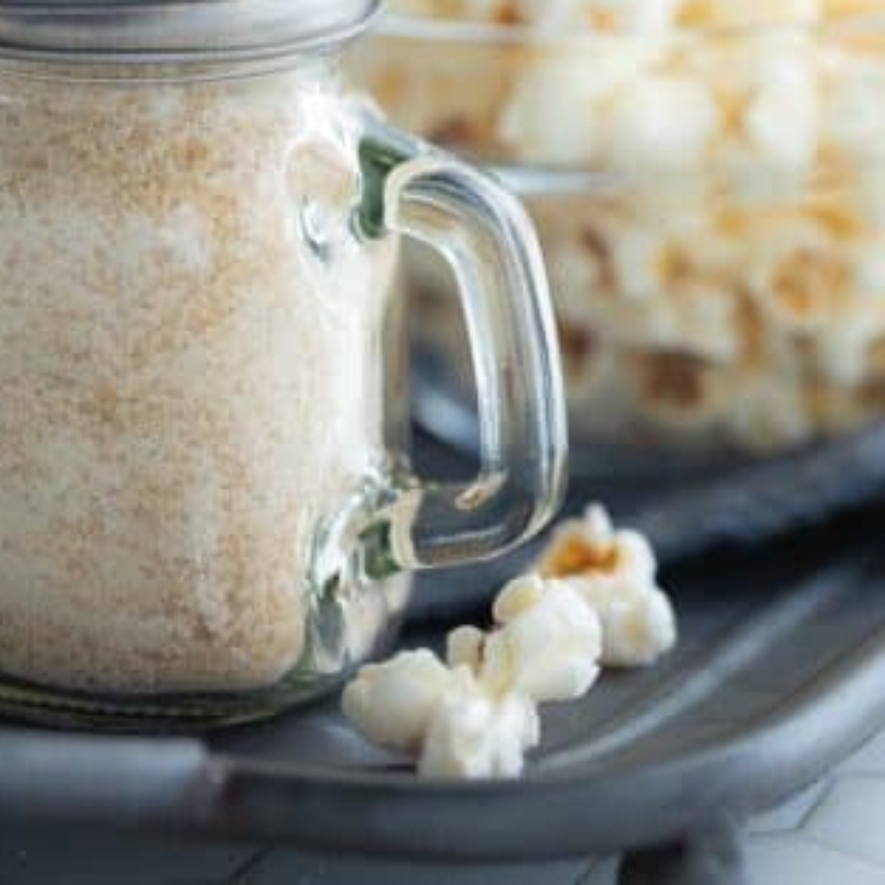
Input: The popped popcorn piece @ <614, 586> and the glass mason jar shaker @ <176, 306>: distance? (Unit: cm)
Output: About 6.3 cm.
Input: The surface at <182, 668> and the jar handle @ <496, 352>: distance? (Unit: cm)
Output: About 4.7 cm.
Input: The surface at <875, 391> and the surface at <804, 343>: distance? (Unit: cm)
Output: About 1.3 cm.
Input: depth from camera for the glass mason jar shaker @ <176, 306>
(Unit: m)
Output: About 0.450 m.
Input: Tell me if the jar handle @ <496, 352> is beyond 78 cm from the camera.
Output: No.
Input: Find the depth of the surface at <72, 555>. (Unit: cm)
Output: About 45.5 cm.
